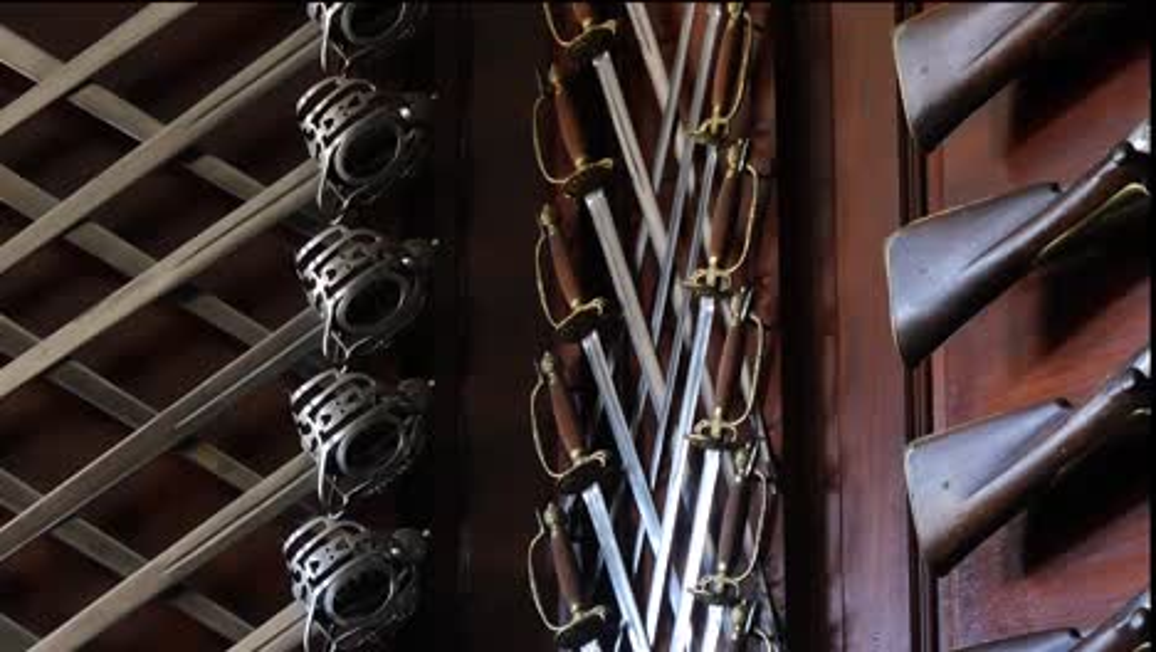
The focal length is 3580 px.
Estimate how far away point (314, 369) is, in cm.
438.7
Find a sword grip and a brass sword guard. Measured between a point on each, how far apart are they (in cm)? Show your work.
Sword grip: at (564, 559), depth ≈ 429.9 cm
Brass sword guard: at (724, 579), depth ≈ 422.6 cm
Gap in the image plane ≈ 19.1 cm
Depth gap = 429.9 - 422.6 = 7.3 cm
Distance = sqrt(gap in the image plane^2 + depth gap^2) = sqrt(19.1^2 + 7.3^2) = 20.4 cm
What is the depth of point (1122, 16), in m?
4.148
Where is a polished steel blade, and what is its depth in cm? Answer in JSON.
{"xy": [680, 463], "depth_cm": 429.9}
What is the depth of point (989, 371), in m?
4.237
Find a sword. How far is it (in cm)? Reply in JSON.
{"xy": [594, 359], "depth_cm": 440.1}
